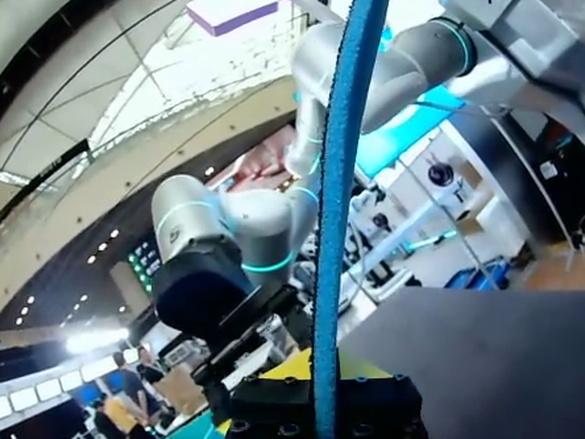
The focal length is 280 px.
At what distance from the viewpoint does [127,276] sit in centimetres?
605.2

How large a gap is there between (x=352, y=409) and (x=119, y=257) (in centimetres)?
755.7

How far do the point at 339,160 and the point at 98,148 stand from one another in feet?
24.199

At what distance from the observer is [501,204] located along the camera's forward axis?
153.5 centimetres

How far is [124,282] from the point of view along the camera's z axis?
599.1 cm

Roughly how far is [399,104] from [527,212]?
1755 millimetres

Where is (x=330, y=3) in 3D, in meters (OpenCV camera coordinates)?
(0.322, -2.453, 2.430)

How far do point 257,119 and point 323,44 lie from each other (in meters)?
6.208

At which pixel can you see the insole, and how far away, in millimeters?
[336, 183], 65 millimeters

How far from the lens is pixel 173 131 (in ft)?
18.888

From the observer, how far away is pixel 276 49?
5140 mm

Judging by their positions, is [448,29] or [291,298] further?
[448,29]

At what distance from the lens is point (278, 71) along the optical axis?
5734mm

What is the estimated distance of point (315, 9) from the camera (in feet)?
5.875

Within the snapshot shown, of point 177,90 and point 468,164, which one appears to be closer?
point 468,164

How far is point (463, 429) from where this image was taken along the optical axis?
0.705ft

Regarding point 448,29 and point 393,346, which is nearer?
point 448,29

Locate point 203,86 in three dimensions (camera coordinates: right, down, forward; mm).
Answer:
(-2051, -2983, 5539)
